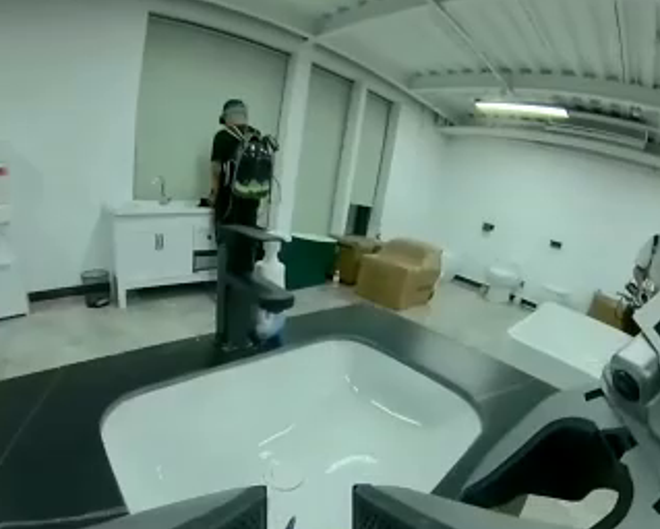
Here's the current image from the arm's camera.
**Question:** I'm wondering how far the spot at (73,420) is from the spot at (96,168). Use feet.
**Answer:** 10.1

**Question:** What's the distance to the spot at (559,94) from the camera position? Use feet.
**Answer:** 11.3

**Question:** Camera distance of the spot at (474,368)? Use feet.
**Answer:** 1.8

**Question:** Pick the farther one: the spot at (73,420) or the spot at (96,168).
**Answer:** spot at (96,168)

